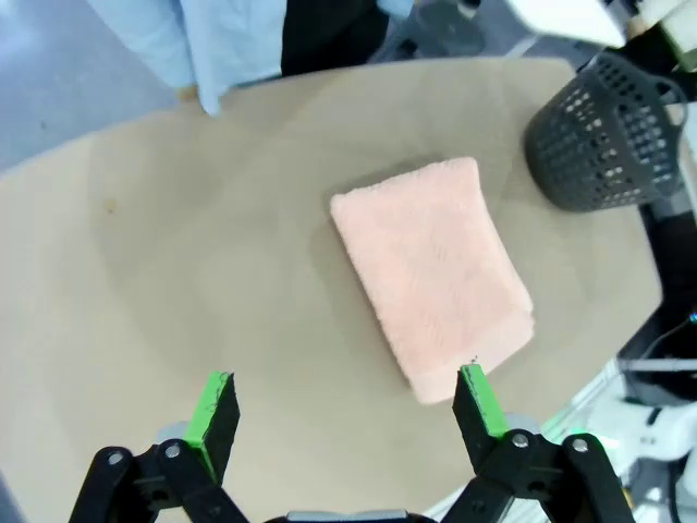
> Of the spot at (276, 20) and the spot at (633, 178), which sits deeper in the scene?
the spot at (633, 178)
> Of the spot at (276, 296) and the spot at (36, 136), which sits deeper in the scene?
the spot at (36, 136)
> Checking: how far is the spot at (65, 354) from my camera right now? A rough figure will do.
13 inches
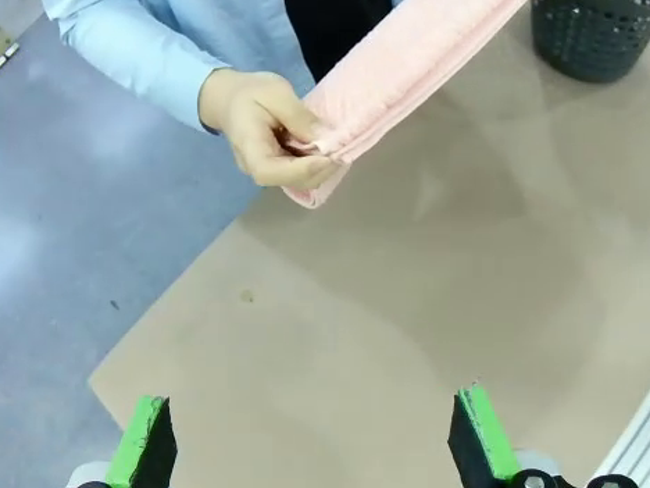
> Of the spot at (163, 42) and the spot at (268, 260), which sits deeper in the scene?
the spot at (268, 260)
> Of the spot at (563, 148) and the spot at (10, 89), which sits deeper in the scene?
the spot at (10, 89)
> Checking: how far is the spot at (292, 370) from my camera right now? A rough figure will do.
25 inches
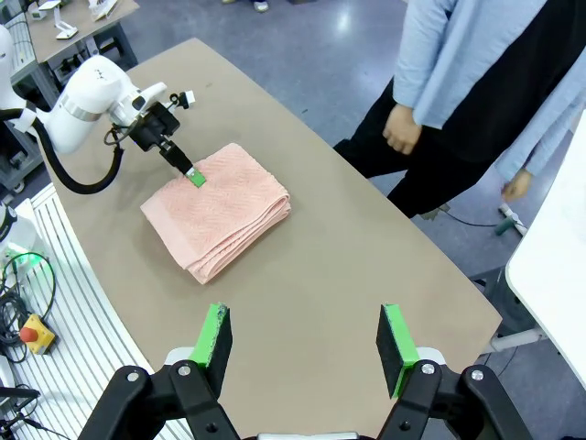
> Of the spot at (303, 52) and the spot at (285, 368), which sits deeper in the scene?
the spot at (303, 52)
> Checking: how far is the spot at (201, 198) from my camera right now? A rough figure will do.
25 inches
